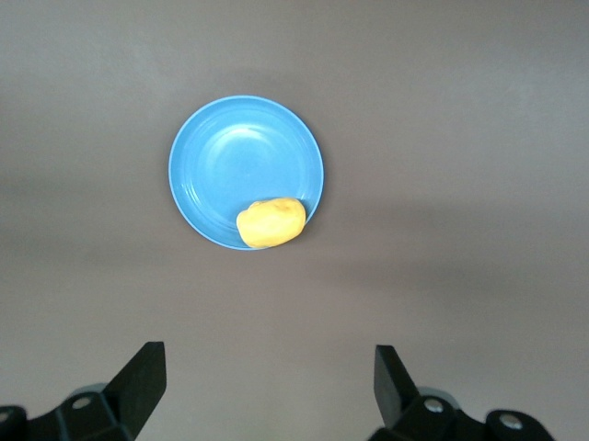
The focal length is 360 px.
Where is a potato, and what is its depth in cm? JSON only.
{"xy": [272, 222], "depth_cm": 44.4}
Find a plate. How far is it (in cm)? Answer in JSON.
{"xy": [244, 151], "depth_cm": 47.2}
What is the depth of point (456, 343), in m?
0.54
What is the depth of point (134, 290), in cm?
52.9
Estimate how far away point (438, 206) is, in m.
0.49
